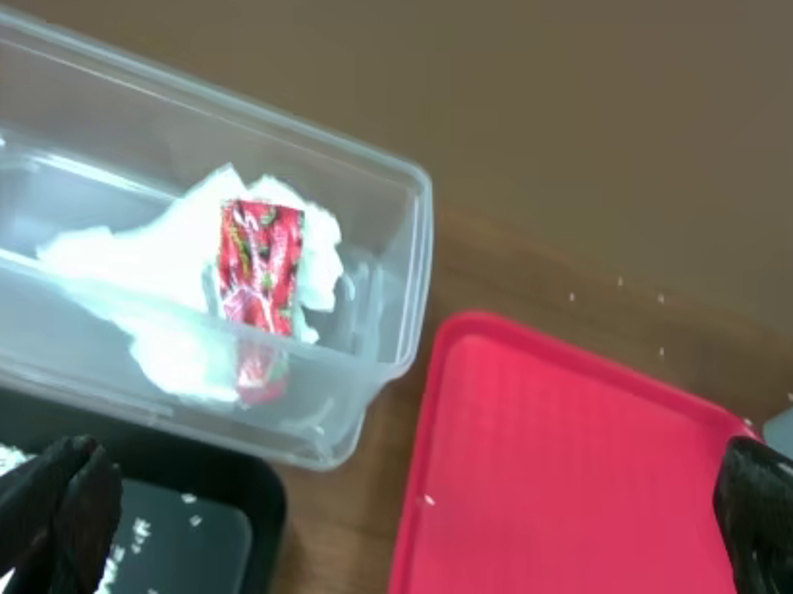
To be in line with the textured red tray located at (568, 452), the fingertips should slide 10.7cm right.
The picture puts the textured red tray located at (568, 452) at a depth of 44.3cm.
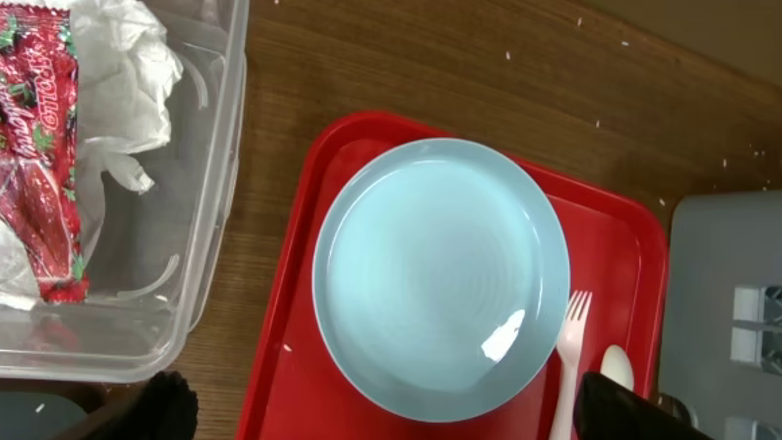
To be in line with the white plastic fork located at (568, 346), the fingertips should slide 13.8cm right.
The picture puts the pale blue plate located at (443, 267) at a depth of 30.4cm.
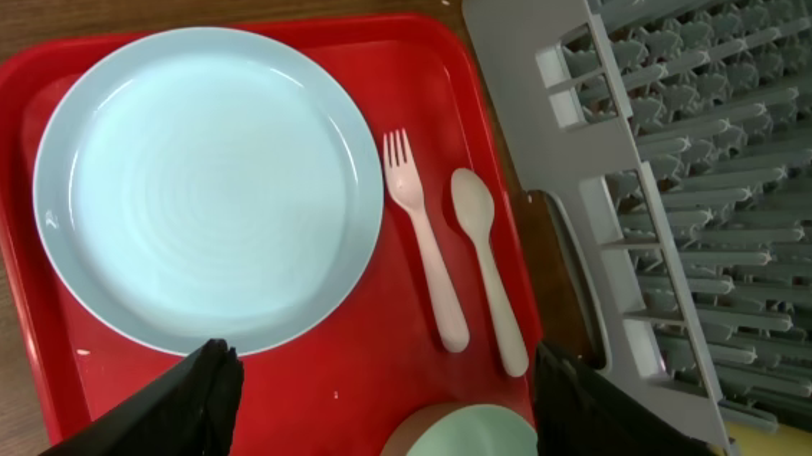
To be in line with the textured red tray located at (335, 386), the fingertips should slide 3.1cm left.
The picture puts the textured red tray located at (335, 386) at a depth of 29.2cm.
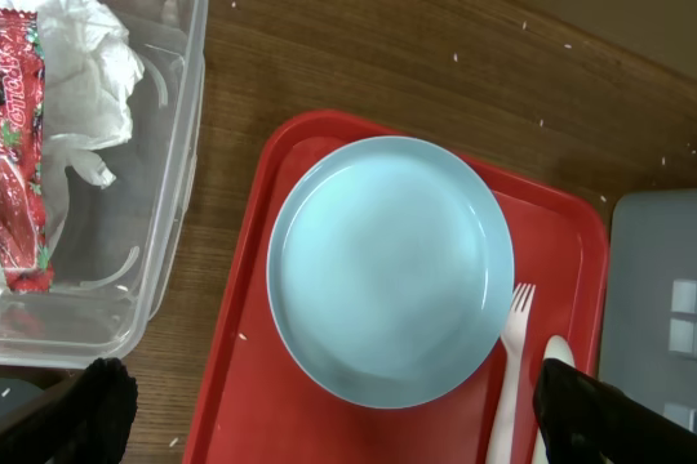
To be in line with the pale blue plate located at (393, 266), the fingertips should slide 4.2cm right.
The picture puts the white plastic fork located at (513, 335) at a depth of 32.7cm.
